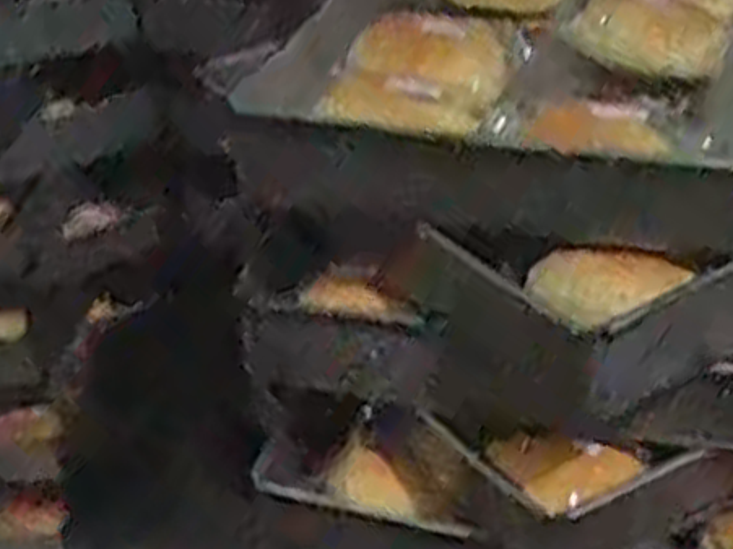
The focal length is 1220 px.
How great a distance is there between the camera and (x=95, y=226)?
1.191 m

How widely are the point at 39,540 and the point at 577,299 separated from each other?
0.884 m

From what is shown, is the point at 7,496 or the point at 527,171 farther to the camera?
the point at 7,496

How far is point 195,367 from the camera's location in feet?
4.181

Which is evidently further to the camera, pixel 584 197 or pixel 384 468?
pixel 384 468

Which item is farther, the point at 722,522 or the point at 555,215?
the point at 722,522

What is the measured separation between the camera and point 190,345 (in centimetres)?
126.6

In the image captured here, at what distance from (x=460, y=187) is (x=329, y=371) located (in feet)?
0.498

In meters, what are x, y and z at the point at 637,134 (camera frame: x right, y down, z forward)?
(0.144, -0.075, 0.639)

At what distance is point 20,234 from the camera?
46.59 inches

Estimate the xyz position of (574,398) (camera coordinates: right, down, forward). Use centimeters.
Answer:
(11.6, 6.9, 67.3)

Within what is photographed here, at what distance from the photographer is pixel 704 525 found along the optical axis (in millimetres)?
694

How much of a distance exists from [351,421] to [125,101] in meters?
0.504

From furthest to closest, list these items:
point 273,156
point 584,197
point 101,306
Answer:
point 101,306, point 273,156, point 584,197

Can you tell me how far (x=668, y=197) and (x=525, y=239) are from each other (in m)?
0.080

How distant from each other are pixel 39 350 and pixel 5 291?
7.5 centimetres

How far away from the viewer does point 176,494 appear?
133.3cm

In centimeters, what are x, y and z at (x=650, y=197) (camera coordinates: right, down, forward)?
(14.2, -3.9, 60.2)

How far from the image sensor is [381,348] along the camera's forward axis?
2.305 feet

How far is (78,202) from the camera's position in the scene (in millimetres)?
1173

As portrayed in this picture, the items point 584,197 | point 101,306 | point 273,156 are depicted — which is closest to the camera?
point 584,197

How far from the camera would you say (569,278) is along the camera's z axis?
0.619 meters

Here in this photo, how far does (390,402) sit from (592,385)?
0.123 meters
